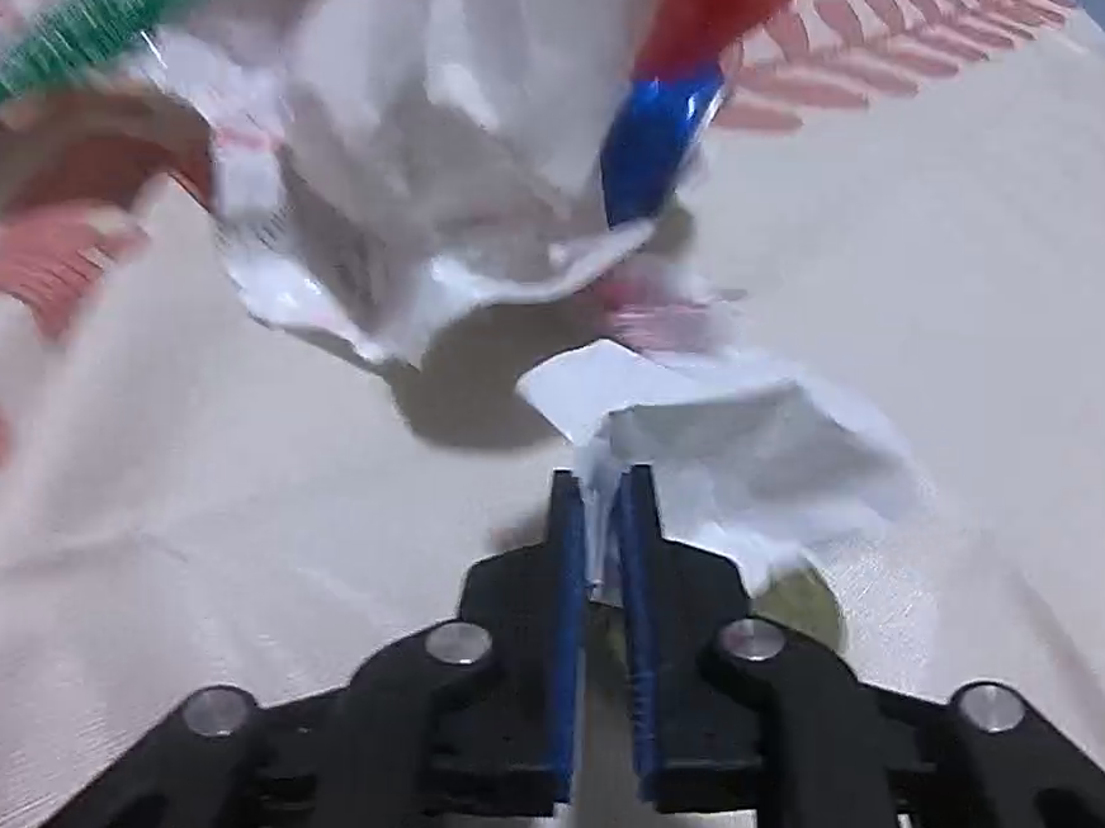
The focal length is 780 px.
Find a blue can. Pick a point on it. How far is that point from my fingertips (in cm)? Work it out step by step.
Where the fingertips would meet: pixel (598, 515), depth ≈ 12.9 cm
Blue can: pixel (667, 116), depth ≈ 15.3 cm
Ahead = object depth − fingertip depth = 15.3 − 12.9 = 2.4 cm
Right of the fingertips ≈ 1.4 cm
Down from the fingertips ≈ -7.3 cm
Total distance = √(ahead² + right² + down²) = √(2.4² + 1.4² + (-7.3)²) = 7.8 cm
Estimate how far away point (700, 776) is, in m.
0.065
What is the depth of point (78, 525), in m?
0.097
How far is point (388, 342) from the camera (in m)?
0.153
